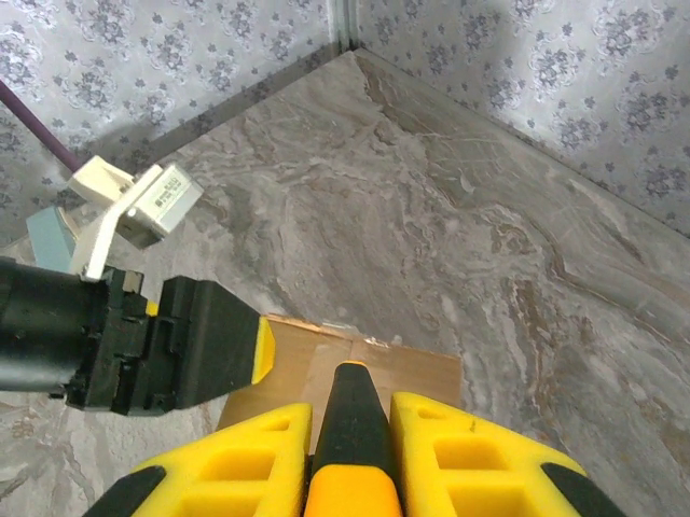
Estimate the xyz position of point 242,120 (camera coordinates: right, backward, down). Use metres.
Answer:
(-0.158, -0.636, -0.211)

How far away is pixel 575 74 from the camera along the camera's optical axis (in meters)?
0.489

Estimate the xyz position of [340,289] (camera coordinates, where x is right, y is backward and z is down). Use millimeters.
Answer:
(-7, -469, 34)

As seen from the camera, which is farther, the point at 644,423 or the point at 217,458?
the point at 644,423

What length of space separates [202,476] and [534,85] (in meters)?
0.599

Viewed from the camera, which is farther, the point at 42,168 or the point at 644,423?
the point at 42,168

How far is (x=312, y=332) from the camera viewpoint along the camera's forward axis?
26.0cm

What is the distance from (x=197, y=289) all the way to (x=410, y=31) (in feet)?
1.959

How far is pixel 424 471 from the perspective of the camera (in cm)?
6.1

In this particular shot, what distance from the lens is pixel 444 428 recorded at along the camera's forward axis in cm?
7.3

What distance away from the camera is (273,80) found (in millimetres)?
725

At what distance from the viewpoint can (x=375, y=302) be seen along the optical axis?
458 mm

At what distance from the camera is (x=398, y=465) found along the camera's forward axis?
70mm

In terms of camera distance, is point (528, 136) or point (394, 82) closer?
point (528, 136)

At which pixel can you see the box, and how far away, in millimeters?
(421,372), 241 millimeters

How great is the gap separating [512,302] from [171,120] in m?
0.551

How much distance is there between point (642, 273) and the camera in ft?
1.503

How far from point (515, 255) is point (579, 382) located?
149 mm
